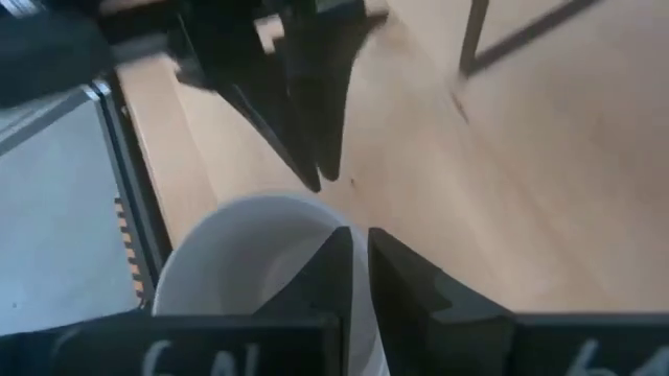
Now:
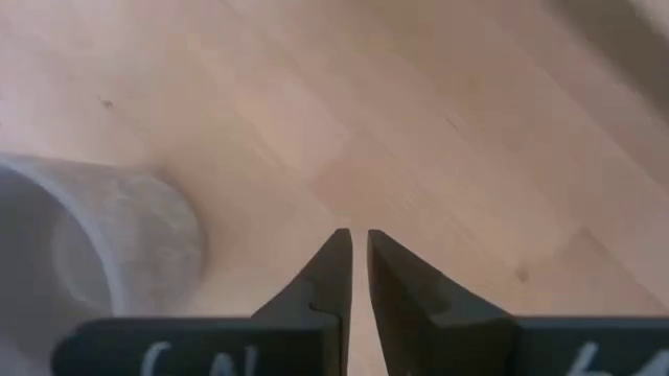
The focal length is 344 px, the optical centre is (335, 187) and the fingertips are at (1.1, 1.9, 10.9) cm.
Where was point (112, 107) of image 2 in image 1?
[354, 183]
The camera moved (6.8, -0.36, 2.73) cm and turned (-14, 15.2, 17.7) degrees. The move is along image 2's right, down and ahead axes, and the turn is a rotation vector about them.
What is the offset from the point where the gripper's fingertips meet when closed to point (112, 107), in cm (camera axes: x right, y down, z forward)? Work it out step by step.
Same point in image 1: (354, 183)
Lens distortion: small
Without the rotation = (354, 183) rotated by (14, -15.2, -17.7) degrees = (246, 105)
Disparity in x = 246 - 112 = 134 px
Pixels from centre = 246 - 335 = -89 px
Depth = (focal length * move right - pixels from centre * move ahead) / disparity = (344 * 6.8 - (-89) * 2.73) / 134 = (2339.2 - (-242.97)) / 134 = 2582.17 / 134 = 19.3 cm
Right of the camera ≈ -12.7 cm
Down from the camera ≈ -4.5 cm
Offset = (right, down, depth) - fingertips = (-12.7, -4.5, 19.3) - (1.1, 1.9, 10.9) = (-13.8, -6.4, 8.4) cm
Between the fingers? no
